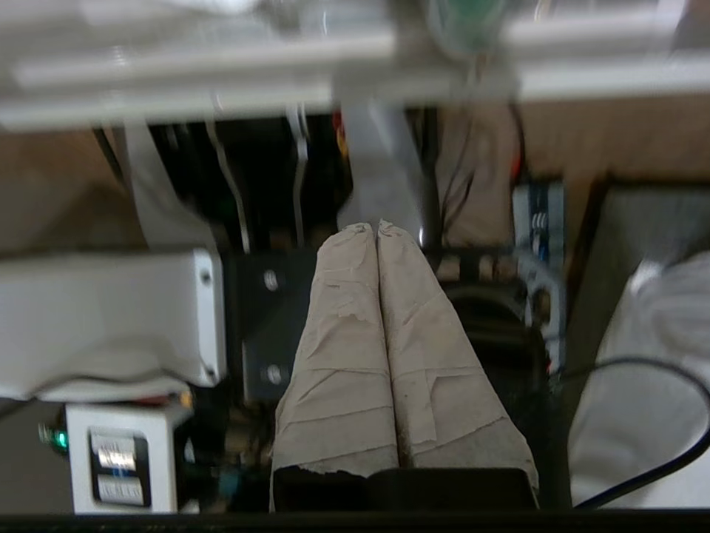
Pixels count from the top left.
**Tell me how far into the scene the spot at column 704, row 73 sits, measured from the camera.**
approximately 31.0 centimetres

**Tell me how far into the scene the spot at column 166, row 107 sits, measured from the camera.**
approximately 39.0 centimetres

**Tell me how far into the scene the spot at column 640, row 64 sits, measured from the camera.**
approximately 32.0 centimetres

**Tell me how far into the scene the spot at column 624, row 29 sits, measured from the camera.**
approximately 32.3 centimetres

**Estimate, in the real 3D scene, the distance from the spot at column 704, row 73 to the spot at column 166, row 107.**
approximately 38.5 centimetres

